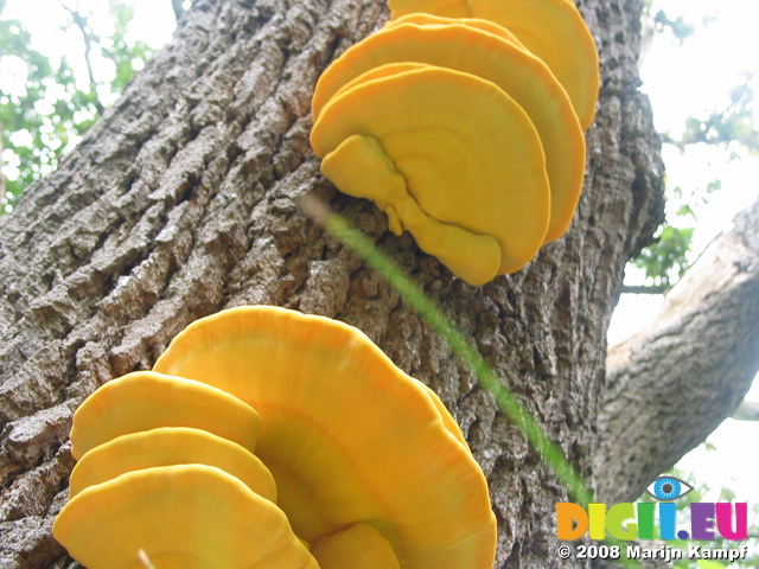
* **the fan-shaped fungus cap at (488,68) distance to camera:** 0.606 meters
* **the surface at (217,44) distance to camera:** 0.838 meters
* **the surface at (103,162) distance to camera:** 0.696 meters
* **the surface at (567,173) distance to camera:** 0.652 meters
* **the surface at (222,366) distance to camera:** 0.466 meters
